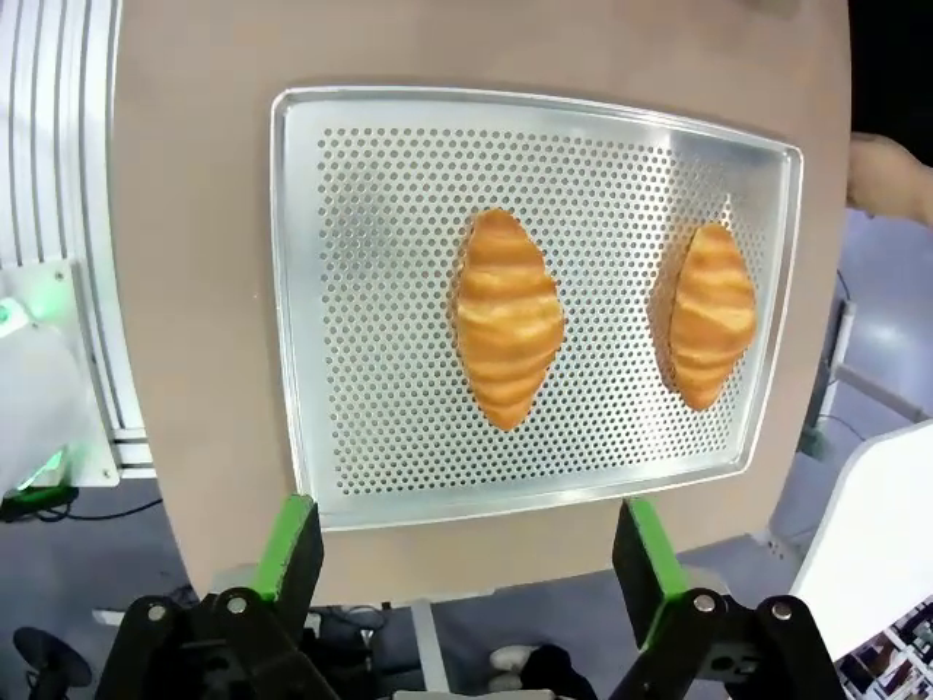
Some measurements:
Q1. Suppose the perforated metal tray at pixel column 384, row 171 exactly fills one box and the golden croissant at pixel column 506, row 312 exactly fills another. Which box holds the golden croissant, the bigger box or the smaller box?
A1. The smaller box

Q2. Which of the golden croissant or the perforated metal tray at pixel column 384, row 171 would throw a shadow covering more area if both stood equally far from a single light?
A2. The perforated metal tray

